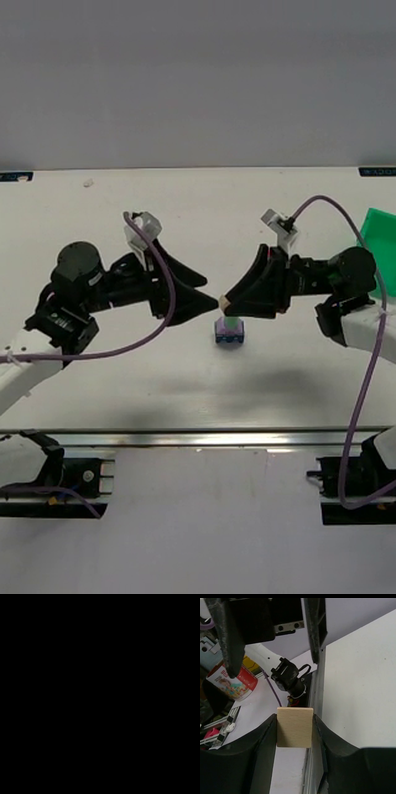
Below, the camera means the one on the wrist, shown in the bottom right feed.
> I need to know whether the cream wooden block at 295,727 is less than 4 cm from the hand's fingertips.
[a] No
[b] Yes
[b] Yes
